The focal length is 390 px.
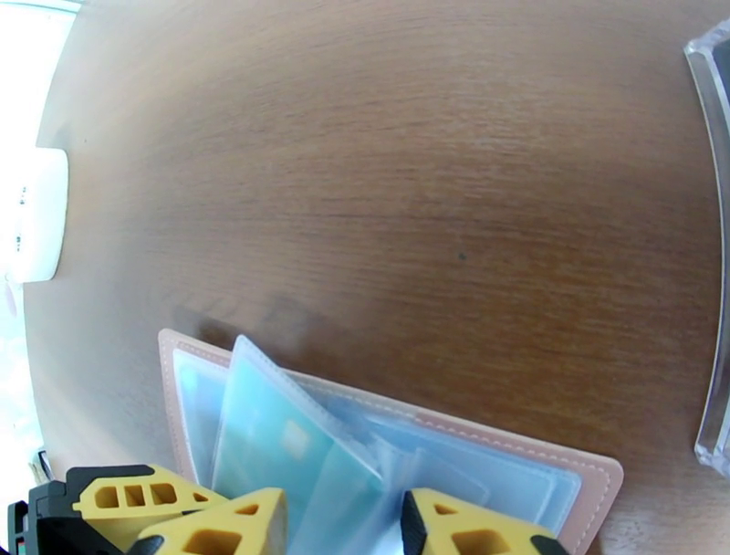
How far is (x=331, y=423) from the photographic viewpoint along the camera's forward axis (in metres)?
0.100

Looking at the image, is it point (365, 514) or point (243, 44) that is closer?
point (365, 514)

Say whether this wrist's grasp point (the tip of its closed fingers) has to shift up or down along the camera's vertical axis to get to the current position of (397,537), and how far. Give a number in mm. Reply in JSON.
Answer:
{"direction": "down", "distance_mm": 20}

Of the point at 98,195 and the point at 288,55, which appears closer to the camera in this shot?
the point at 288,55

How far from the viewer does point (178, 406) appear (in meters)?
0.147

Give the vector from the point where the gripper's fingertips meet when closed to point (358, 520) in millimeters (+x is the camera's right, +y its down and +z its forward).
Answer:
(-2, 12, 5)

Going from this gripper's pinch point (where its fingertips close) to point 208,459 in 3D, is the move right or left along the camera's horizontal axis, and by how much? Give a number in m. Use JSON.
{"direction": "left", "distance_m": 0.061}

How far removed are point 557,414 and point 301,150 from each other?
101mm

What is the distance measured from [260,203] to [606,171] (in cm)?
10.0

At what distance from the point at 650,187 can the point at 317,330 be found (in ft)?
0.321

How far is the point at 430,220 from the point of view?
9.2 centimetres

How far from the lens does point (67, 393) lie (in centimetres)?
24.5

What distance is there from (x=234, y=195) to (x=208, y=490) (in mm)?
102

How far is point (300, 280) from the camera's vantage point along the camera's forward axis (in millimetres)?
112

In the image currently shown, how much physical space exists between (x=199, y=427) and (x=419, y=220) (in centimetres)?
11.1

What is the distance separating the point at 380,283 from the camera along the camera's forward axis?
0.100m

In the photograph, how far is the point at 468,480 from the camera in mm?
90

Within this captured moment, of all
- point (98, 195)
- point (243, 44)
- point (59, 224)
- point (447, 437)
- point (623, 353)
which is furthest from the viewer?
point (59, 224)

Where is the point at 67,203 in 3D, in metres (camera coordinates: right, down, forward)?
(-0.216, -0.073, 0.213)

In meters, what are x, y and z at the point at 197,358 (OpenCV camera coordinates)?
(-0.061, 0.021, 0.135)

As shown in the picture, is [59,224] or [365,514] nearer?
[365,514]

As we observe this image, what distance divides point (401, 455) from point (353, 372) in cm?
2.6

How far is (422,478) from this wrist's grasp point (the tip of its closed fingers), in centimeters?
1.6

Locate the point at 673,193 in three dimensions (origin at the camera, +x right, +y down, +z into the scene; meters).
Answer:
(0.073, -0.025, 0.061)

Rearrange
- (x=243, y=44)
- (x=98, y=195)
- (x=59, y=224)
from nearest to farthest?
1. (x=243, y=44)
2. (x=98, y=195)
3. (x=59, y=224)

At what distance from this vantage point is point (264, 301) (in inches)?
4.72

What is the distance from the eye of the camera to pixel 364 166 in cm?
9.9
